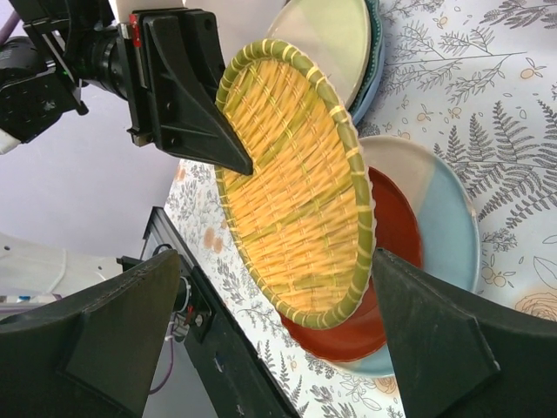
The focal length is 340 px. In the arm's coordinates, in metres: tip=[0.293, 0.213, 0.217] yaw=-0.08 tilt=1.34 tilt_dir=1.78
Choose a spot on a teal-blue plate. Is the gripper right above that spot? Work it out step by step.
Teal-blue plate: pixel (448, 227)
Where the gripper would land: (347, 268)
Error right in the picture ≈ 0.010 m
Error up in the picture ≈ 0.040 m
Picture right, in the arm's axes = (cos(yaw), sin(yaw)) = (cos(-0.08), sin(-0.08)) = (0.997, -0.080)
Picture up, in the arm's axes = (-sin(yaw), cos(yaw)) = (0.080, 0.997)
Move = error right * picture right + error up * picture up = 0.010 * (0.997, -0.080) + 0.040 * (0.080, 0.997) = (0.013, 0.039) m
Goal = tip + move = (0.293, 0.213) + (0.013, 0.039) = (0.306, 0.252) m
Distance to move = sqrt(0.013^2 + 0.039^2) = 0.041 m
Lined up (within 0.02 m)? 0.041 >= 0.02, so no
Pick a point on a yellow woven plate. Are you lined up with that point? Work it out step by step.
Yellow woven plate: pixel (297, 218)
Where the gripper would land: (347, 268)
Error right in the picture ≈ -0.039 m
Error up in the picture ≈ 0.038 m
Picture right, in the arm's axes = (cos(yaw), sin(yaw)) = (cos(-0.08), sin(-0.08)) = (0.997, -0.080)
Picture up, in the arm's axes = (-sin(yaw), cos(yaw)) = (0.080, 0.997)
Move = error right * picture right + error up * picture up = -0.039 * (0.997, -0.080) + 0.038 * (0.080, 0.997) = (-0.036, 0.041) m
Goal = tip + move = (0.293, 0.213) + (-0.036, 0.041) = (0.257, 0.254) m
Distance to move = sqrt((-0.036)^2 + 0.041^2) = 0.055 m
Lined up (within 0.02 m)? 0.055 >= 0.02, so no
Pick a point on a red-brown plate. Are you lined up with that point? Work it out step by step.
Red-brown plate: pixel (392, 213)
Where the gripper would land: (347, 268)
Error right in the picture ≈ -0.029 m (measured in the arm's xy plane; from this camera angle, the point appears right of the landing spot)
Error up in the picture ≈ 0.059 m
Picture right, in the arm's axes = (cos(yaw), sin(yaw)) = (cos(-0.08), sin(-0.08)) = (0.997, -0.080)
Picture up, in the arm's axes = (-sin(yaw), cos(yaw)) = (0.080, 0.997)
Move = error right * picture right + error up * picture up = -0.029 * (0.997, -0.080) + 0.059 * (0.080, 0.997) = (-0.024, 0.061) m
Goal = tip + move = (0.293, 0.213) + (-0.024, 0.061) = (0.269, 0.274) m
Distance to move = sqrt((-0.024)^2 + 0.061^2) = 0.066 m
Lined up (within 0.02 m)? 0.066 >= 0.02, so no
